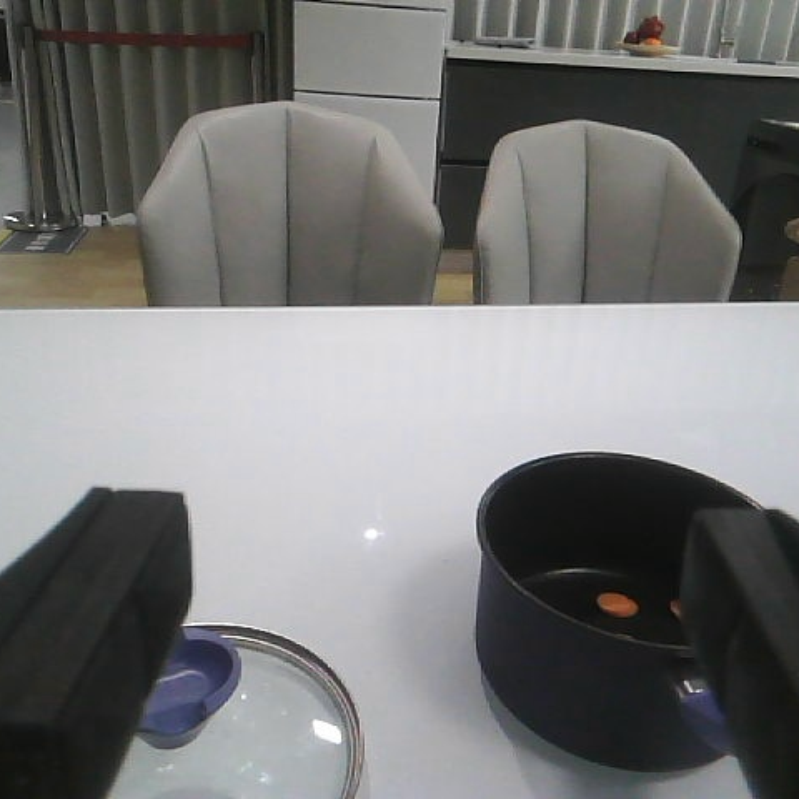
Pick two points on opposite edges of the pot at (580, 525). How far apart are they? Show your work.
True size: about 17.5 cm
Edges: (585, 756), (624, 454)
Apparent size = sqrt((624 - 585)^2 + (756 - 454)^2) = 305 px
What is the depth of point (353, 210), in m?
1.386
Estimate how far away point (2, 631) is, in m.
0.075
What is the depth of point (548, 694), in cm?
39.6
